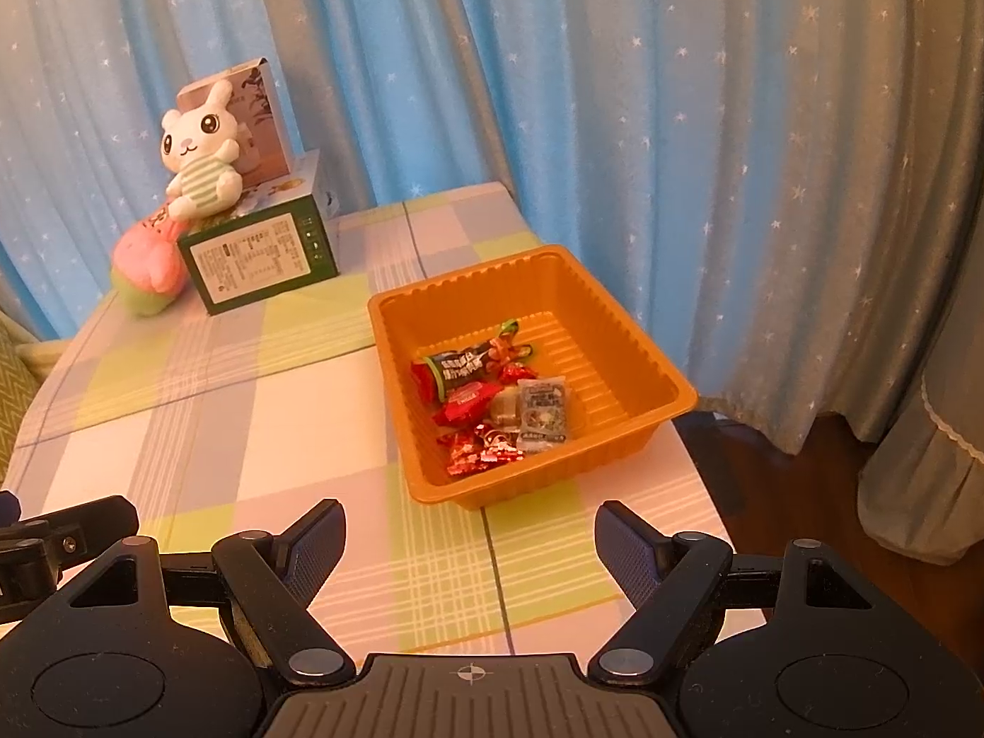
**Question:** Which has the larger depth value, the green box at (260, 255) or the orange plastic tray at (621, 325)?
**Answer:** The green box

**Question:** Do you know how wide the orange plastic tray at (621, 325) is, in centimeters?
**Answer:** 22.0 centimeters

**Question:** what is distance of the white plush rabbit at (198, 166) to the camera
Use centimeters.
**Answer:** 61.4 centimeters

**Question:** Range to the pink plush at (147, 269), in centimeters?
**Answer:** 68.9 centimeters

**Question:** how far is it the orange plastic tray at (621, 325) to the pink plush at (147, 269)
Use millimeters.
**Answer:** 675 millimeters

